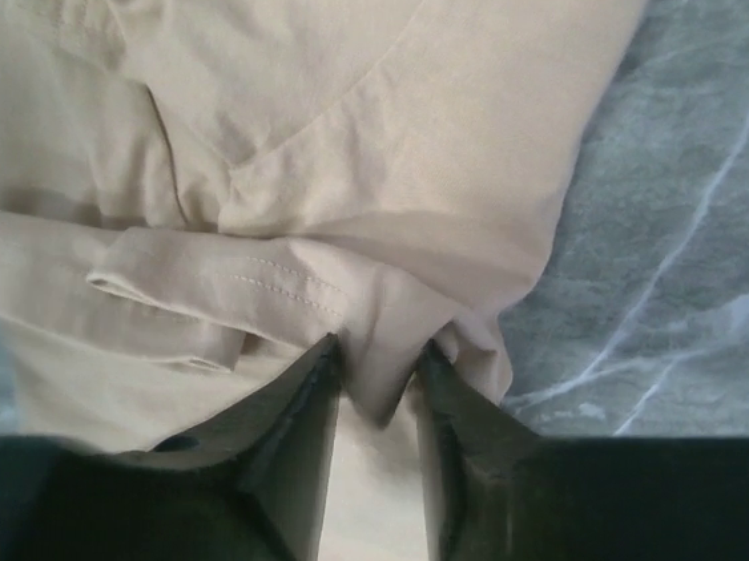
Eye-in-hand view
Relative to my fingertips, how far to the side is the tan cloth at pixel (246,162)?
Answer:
Left 0.042 m.
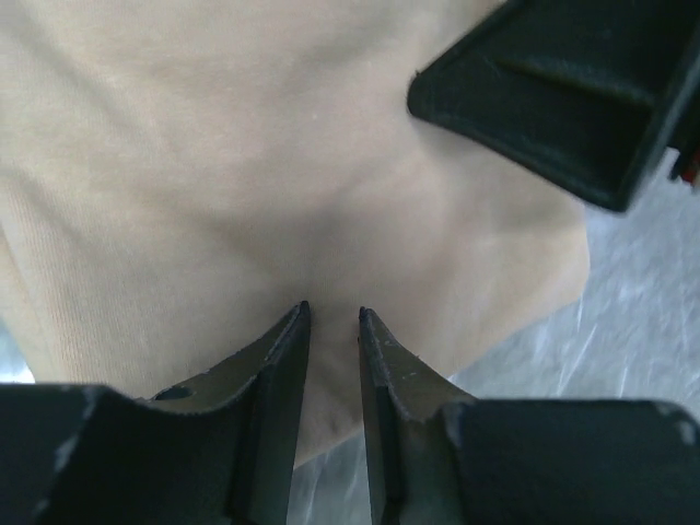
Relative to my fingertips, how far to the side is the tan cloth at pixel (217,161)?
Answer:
Left 0.034 m.
